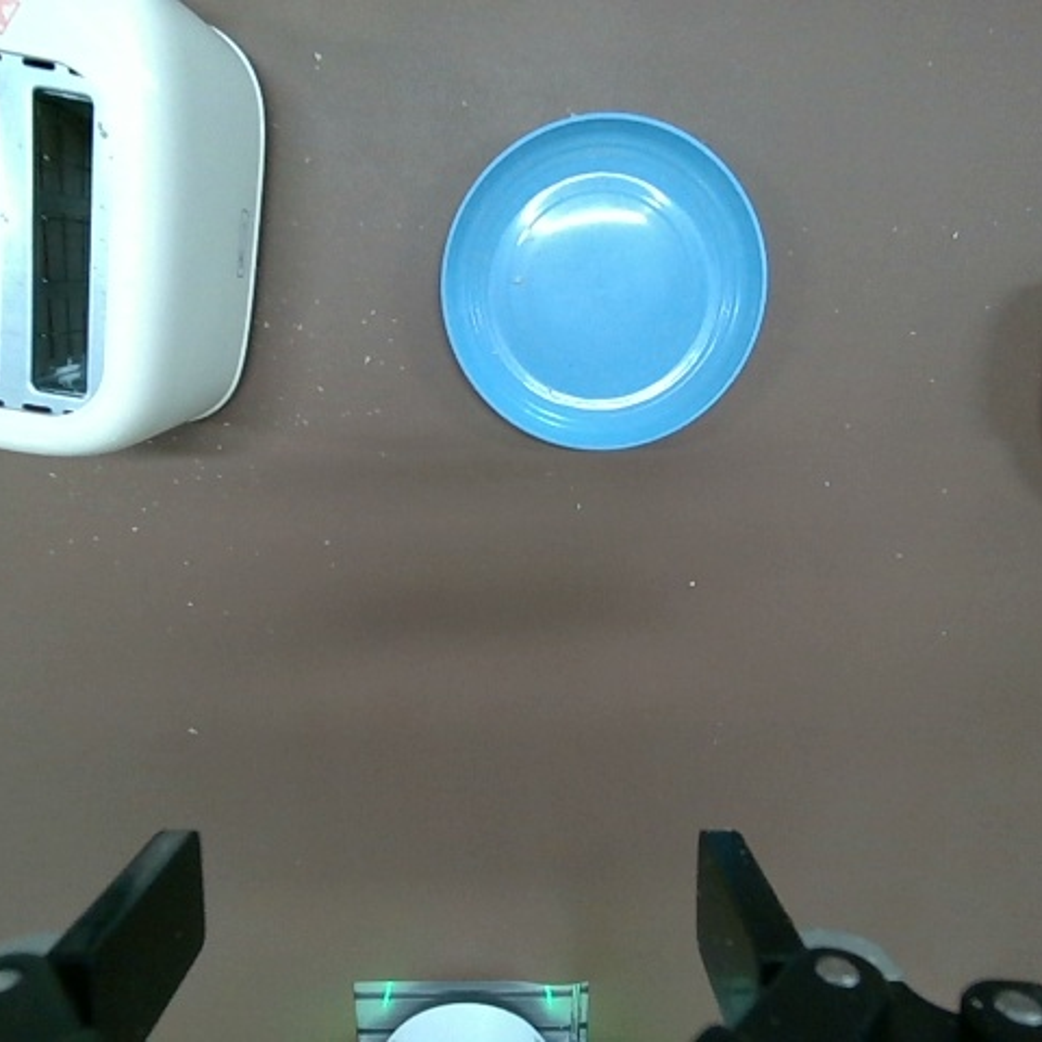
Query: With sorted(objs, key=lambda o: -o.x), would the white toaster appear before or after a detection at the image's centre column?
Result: after
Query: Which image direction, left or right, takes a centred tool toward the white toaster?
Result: left
